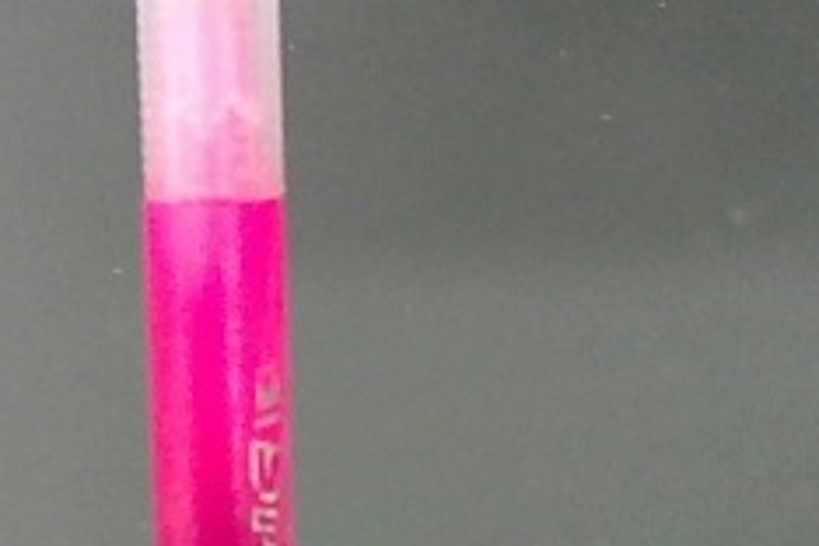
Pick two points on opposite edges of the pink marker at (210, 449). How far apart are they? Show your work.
Actual size ~ 1.5 cm
Edge pixels: (153, 451), (290, 447)
Size in pixels = sqrt((290 - 153)**2 + (451 - 447)**2) = 137 px
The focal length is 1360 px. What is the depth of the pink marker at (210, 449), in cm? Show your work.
Distance from the camera = focal length * actual size / size in pixels = 1360 * 1.5 / 137 = 14.9 cm
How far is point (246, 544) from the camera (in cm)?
14.3
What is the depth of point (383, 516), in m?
0.525
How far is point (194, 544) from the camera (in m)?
0.143
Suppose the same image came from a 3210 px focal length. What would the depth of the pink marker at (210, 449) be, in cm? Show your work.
Distance from the camera = focal length * actual size / size in pixels = 3210 * 1.5 / 137 = 35.1 cm
